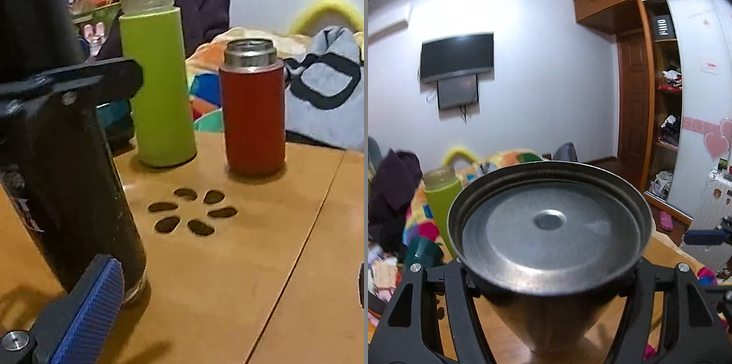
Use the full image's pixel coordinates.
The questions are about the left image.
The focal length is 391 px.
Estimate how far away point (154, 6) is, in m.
0.340
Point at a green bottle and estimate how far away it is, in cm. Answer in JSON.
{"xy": [159, 80], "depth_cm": 37.1}
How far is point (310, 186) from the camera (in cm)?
36.5
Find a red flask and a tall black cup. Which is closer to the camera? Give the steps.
Red flask: pixel (253, 111), depth ≈ 35.4 cm
Tall black cup: pixel (83, 204), depth ≈ 18.3 cm
Depths: 18.3 < 35.4
Closer to the camera: tall black cup
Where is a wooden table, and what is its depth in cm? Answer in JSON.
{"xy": [310, 281], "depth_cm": 25.8}
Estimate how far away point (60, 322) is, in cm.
8.2
